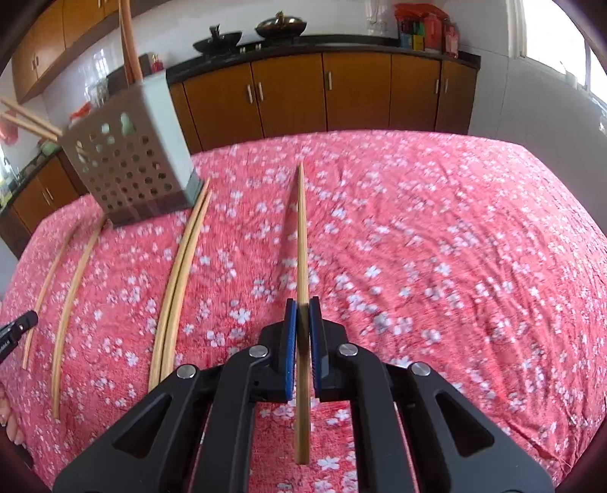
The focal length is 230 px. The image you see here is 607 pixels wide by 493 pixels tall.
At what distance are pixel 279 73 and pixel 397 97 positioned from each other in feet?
2.28

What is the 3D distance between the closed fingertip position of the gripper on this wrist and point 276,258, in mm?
49

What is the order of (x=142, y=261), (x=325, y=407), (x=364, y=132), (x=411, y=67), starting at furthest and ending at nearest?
(x=411, y=67), (x=364, y=132), (x=142, y=261), (x=325, y=407)

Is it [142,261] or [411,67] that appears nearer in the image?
[142,261]

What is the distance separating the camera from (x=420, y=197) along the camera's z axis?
7.84 inches

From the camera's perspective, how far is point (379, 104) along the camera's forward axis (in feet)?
3.74

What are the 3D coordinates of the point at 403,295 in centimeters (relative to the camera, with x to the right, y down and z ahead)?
(6.3, 3.1, 13.6)

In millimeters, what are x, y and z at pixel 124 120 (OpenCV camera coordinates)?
(-149, -105, 131)

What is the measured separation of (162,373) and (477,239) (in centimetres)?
25.2

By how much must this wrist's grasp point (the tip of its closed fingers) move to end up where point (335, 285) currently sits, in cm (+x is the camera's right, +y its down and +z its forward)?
(2.0, -1.2, 1.7)

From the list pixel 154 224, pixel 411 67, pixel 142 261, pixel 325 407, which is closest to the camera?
pixel 325 407

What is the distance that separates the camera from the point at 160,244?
0.19m

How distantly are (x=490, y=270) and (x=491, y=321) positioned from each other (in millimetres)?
45

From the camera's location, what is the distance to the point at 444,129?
1.28 metres

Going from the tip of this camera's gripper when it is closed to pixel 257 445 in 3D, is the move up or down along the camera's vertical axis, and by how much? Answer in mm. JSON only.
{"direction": "down", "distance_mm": 65}

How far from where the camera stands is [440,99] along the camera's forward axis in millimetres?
1099

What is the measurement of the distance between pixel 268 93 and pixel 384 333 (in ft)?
4.11

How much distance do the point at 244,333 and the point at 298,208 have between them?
0.10 m

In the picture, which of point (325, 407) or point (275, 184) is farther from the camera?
point (275, 184)

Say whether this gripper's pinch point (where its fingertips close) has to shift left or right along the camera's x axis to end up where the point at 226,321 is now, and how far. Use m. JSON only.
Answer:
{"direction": "left", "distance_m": 0.049}

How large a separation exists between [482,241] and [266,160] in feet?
0.81

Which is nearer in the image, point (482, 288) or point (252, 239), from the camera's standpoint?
point (482, 288)

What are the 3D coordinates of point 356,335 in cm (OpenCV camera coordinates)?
(3.0, 5.0, 12.3)

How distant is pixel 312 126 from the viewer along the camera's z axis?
3.980 feet

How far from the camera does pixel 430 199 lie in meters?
0.20

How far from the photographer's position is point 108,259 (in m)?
0.18

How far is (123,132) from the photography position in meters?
0.14
